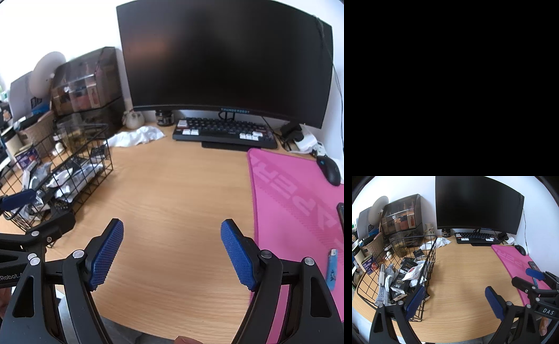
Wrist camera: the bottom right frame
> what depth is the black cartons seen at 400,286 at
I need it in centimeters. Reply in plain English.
From the viewpoint of this photo, the black cartons seen at 400,286 is 17 centimeters away.
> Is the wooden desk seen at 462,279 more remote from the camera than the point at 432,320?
Yep
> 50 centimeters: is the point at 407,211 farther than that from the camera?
Nope
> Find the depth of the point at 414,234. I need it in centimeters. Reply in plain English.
The camera is separated from the point at 414,234 by 38 centimeters.
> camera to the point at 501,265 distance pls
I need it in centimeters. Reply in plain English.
The estimated depth of the point at 501,265 from the camera is 33 centimeters.
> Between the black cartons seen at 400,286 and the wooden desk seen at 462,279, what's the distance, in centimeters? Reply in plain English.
The real-world distance between the black cartons seen at 400,286 and the wooden desk seen at 462,279 is approximately 20 centimeters.
